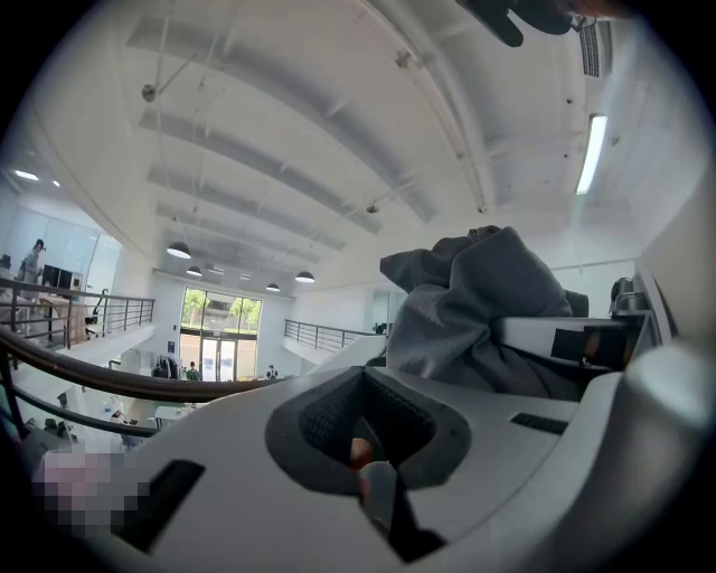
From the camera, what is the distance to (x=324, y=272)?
5.68m

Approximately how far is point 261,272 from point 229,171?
4106 mm

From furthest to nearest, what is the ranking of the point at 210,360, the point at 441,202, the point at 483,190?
the point at 210,360 → the point at 441,202 → the point at 483,190

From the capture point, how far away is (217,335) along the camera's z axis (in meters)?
5.25

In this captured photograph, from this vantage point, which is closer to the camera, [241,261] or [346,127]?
[346,127]

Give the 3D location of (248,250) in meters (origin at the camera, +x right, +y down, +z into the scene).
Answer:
(-3.628, -1.088, 4.935)

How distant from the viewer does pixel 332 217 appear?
3928mm

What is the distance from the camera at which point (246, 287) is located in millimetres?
5637

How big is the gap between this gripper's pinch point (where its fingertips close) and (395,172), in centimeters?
305.3

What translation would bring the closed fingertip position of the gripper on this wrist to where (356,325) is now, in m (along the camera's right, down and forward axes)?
(-0.089, 1.113, 4.484)

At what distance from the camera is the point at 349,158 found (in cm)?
223.6

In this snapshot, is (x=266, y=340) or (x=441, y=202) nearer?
(x=441, y=202)

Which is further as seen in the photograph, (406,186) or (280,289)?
(280,289)

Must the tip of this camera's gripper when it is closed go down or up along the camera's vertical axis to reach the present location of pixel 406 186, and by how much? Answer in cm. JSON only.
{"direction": "up", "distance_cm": 136.4}

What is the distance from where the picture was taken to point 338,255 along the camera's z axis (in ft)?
17.74

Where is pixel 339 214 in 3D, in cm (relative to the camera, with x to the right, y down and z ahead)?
(-43.3, -151.7, 354.6)

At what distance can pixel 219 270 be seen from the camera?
4.66 metres

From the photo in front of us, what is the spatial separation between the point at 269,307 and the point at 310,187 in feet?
16.94

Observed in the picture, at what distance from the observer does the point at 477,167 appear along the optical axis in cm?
175.8

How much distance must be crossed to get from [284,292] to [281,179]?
15.923 feet

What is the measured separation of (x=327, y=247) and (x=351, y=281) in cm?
142.2

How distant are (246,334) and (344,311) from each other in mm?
4343

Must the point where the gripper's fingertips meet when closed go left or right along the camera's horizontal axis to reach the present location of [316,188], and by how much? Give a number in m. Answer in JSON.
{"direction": "left", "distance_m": 0.858}

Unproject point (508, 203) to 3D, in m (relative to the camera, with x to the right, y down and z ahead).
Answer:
(2.775, -1.492, 2.357)

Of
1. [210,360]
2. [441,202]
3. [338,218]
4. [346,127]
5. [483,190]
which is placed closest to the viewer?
[346,127]

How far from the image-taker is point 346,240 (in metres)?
5.04

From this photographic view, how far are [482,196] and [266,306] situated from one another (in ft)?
24.29
